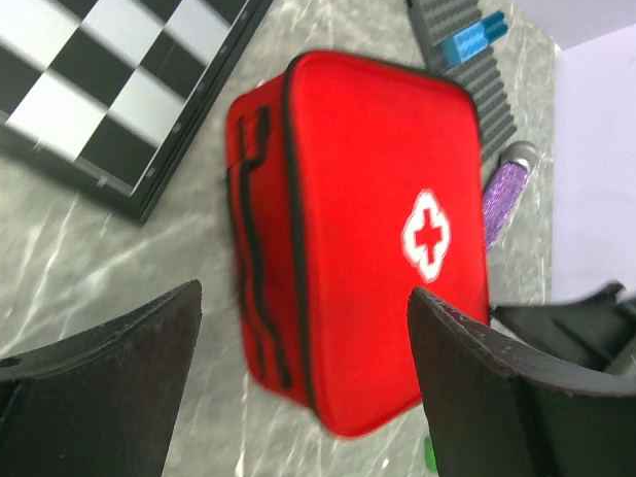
**Question:** Estimate the true distance between the spot at (34,168) and the black carry strap at (254,232). Answer in centimetres.
**Answer:** 13.0 cm

**Question:** Estimate the true distance between the spot at (519,32) and the spot at (386,417). Answer in centimetres.
**Answer:** 64.1 cm

**Question:** Estimate the true distance between the spot at (344,339) and the spot at (295,144). Answer in centimetres.
**Answer:** 12.1 cm

**Question:** Estimate the true distance between the spot at (434,121) and the spot at (173,26). Answer in centimetres.
**Answer:** 19.8 cm

**Question:** Depth reading at the black carry strap at (254,232), in centimetres?
**Answer:** 27.5 cm

